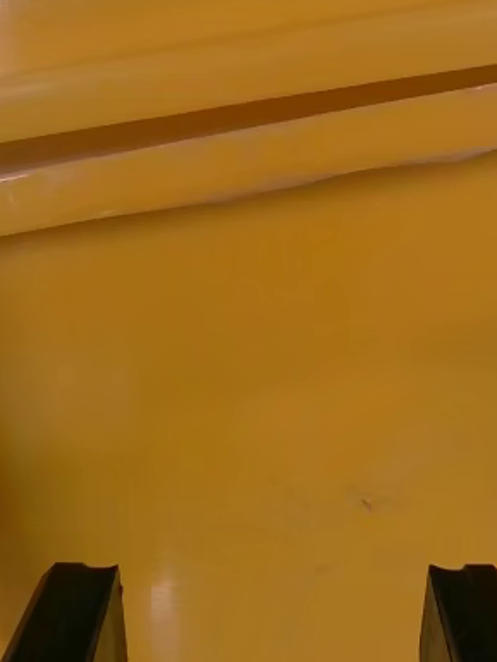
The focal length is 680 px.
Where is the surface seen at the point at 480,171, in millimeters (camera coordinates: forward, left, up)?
(221, -78, 54)

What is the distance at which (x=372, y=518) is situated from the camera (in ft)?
0.882

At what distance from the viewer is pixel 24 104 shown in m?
0.162

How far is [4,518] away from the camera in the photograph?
10.94 inches

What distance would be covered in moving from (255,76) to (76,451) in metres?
0.166

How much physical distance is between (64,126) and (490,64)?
0.340 feet

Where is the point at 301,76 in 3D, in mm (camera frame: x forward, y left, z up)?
(155, -13, 60)

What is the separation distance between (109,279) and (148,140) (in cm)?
8.4

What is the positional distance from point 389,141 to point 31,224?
0.300ft

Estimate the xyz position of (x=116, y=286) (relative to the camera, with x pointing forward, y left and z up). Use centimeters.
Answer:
(24.2, 4.7, 1.6)

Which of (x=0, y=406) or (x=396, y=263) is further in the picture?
(x=0, y=406)

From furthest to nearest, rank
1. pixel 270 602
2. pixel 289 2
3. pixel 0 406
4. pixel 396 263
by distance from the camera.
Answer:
1. pixel 270 602
2. pixel 0 406
3. pixel 396 263
4. pixel 289 2

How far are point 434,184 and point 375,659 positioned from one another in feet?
0.643

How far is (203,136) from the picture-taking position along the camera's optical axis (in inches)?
6.35

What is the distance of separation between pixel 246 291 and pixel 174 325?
2.9 centimetres

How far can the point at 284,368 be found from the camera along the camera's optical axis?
0.249 meters

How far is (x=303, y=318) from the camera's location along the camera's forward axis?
0.242 m

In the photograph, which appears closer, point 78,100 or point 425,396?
point 78,100

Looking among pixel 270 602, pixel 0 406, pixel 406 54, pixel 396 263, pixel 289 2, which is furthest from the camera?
pixel 270 602

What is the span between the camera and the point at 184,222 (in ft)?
0.763

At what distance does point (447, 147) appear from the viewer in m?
0.157

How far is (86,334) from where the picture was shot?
24.9 centimetres

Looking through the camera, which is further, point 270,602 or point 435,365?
point 270,602
